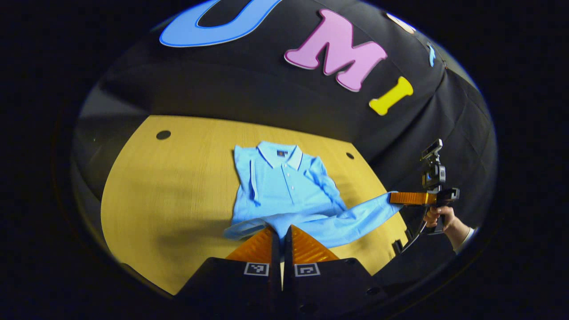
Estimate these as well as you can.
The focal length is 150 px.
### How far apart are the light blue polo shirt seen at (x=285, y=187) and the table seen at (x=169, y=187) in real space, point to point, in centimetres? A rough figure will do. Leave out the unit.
31

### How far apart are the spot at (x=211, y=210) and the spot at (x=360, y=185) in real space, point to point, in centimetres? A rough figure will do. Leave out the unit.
56

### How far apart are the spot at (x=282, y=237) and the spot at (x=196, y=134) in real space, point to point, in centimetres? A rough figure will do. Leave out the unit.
46

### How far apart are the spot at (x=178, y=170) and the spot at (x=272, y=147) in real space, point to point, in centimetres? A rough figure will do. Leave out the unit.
33

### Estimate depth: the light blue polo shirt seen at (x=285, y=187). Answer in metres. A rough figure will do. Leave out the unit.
0.39

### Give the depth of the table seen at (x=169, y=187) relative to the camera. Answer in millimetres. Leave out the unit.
245

